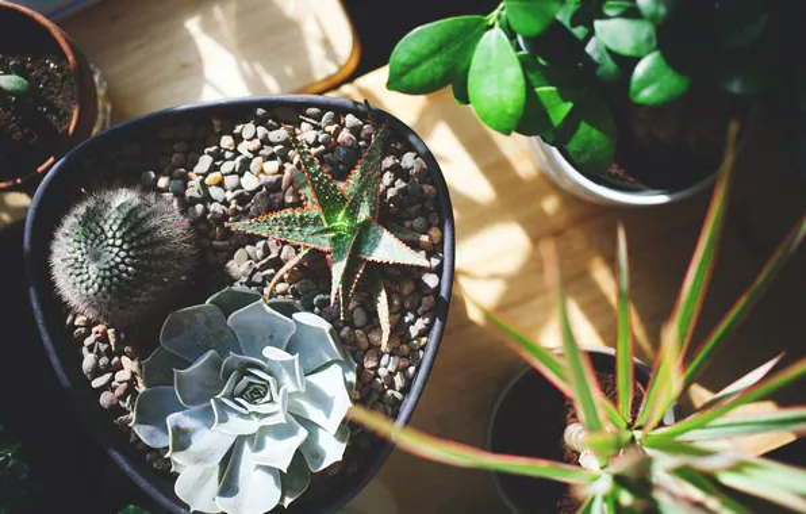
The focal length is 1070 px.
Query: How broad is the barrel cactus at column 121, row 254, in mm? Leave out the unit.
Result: 74
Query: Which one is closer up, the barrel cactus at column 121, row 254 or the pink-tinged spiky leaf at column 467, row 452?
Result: pink-tinged spiky leaf
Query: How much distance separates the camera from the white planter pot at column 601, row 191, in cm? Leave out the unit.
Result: 66.7
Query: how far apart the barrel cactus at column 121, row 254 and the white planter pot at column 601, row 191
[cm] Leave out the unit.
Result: 29.2
